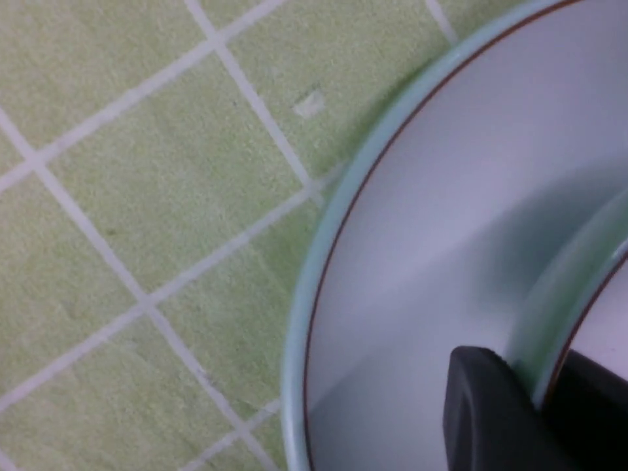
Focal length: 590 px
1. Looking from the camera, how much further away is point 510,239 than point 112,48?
0.9 inches
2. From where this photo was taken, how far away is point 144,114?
4.7 inches
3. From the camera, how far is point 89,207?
4.7 inches
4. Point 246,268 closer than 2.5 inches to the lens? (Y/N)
N
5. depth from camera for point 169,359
5.0 inches
